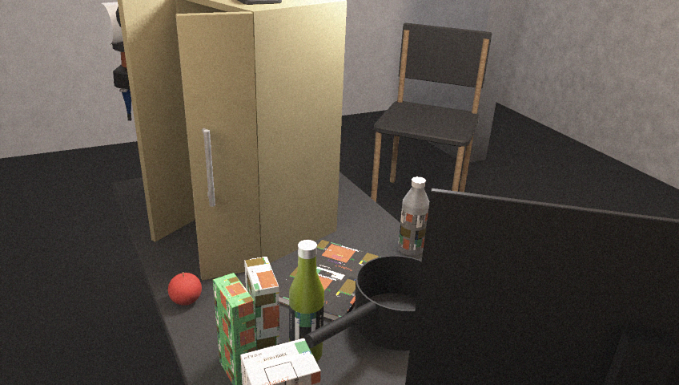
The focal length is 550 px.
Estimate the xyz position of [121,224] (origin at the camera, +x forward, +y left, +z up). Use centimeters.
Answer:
(255.1, 100.9, -14.6)

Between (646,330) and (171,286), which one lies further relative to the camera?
(171,286)

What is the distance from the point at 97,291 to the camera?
6.951 ft

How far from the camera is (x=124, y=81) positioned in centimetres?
148.5

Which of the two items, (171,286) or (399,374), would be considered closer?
(399,374)

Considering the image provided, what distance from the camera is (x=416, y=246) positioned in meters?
1.27

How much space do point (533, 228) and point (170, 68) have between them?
855 millimetres

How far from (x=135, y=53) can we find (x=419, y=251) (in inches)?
29.27

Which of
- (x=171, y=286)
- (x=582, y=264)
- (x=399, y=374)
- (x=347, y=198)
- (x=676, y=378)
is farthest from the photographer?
(x=347, y=198)

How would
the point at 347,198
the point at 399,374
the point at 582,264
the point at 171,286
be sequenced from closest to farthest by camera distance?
the point at 582,264 < the point at 399,374 < the point at 171,286 < the point at 347,198

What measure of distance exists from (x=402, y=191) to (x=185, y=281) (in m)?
2.00

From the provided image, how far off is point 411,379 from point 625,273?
316 millimetres

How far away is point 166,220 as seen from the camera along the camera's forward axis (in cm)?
129.7

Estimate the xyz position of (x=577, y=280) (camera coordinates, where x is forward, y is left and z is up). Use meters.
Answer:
(0.650, -0.281, -0.103)

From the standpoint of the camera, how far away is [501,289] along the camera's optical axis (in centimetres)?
67.7

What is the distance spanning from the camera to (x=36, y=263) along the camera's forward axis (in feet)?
7.42

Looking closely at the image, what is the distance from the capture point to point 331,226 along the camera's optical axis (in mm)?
1344

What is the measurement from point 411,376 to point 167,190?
753 mm

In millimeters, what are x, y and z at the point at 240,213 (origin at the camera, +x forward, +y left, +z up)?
(1128, 202, -43)

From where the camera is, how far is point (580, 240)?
62.6 centimetres

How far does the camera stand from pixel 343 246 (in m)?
1.28

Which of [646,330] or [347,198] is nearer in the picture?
[646,330]

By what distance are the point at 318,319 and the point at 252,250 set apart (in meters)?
0.30
